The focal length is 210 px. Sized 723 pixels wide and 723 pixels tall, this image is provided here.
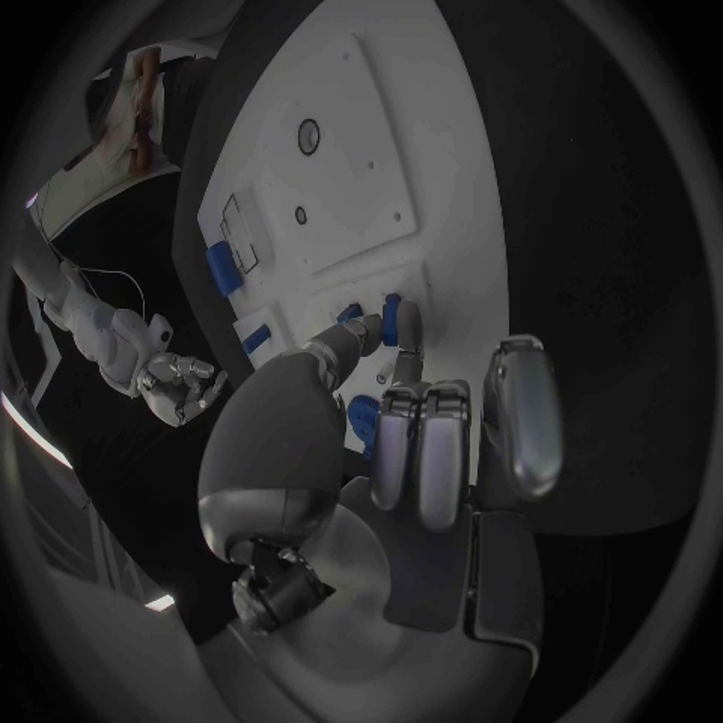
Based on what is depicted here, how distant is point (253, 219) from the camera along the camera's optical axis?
6.75 inches

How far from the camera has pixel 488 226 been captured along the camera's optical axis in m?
0.094

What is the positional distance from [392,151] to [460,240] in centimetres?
5.8

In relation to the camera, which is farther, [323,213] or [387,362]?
[387,362]

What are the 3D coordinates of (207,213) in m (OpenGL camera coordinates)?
(-0.245, 0.185, -0.227)

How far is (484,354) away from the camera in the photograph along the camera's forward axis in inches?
5.19

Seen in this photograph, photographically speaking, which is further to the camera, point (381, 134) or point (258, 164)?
point (258, 164)

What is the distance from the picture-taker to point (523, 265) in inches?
3.63

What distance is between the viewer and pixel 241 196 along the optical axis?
15.9 cm

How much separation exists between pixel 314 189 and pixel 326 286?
0.070 metres

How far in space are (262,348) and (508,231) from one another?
305 mm

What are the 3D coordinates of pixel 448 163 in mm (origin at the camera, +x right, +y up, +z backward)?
(46, 89, -88)

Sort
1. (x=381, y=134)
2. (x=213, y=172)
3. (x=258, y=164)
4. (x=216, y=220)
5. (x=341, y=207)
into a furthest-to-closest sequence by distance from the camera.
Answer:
1. (x=216, y=220)
2. (x=213, y=172)
3. (x=258, y=164)
4. (x=341, y=207)
5. (x=381, y=134)

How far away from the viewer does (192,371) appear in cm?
27.3

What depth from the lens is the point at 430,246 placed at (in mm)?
118

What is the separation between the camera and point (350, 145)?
10.0 centimetres

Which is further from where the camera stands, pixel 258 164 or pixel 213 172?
pixel 213 172

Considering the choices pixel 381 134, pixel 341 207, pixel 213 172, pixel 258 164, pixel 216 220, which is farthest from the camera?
pixel 216 220

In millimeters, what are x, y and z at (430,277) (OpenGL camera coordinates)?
(43, 45, -128)

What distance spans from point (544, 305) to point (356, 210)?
130mm

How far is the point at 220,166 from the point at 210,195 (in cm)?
5.8

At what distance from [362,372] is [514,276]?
0.153m

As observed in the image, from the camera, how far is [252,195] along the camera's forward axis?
0.166 metres
